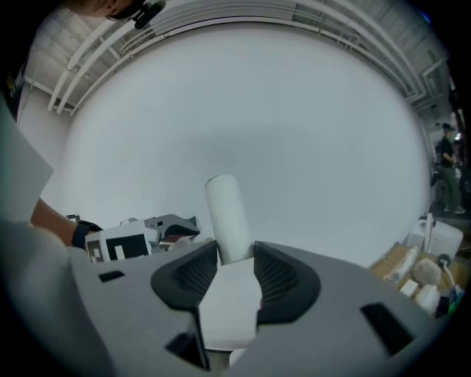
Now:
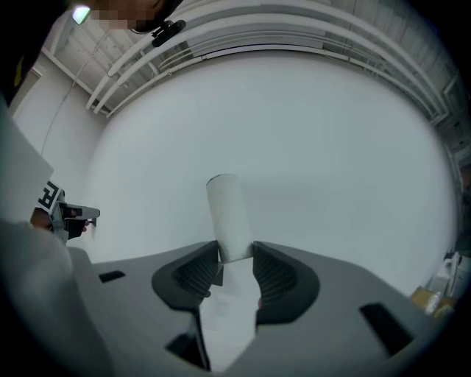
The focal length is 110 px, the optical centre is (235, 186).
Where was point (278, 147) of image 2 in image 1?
[235, 107]
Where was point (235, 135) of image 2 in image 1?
[195, 101]
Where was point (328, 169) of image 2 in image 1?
[284, 123]
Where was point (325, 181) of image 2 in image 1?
[281, 133]
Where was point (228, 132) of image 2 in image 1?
[188, 100]
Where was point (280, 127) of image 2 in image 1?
[237, 90]
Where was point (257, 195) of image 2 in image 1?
[218, 151]
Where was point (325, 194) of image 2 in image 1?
[282, 144]
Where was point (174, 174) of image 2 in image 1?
[141, 147]
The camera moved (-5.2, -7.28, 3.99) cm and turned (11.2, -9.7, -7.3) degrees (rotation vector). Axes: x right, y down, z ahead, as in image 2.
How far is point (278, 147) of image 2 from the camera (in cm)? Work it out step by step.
Match in image 1: (235, 107)
Lens distortion: too large to triangulate
Depth ≈ 35.0 cm
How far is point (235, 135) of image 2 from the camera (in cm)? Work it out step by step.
Match in image 1: (195, 101)
Lens distortion: too large to triangulate
Depth ≈ 39.4 cm
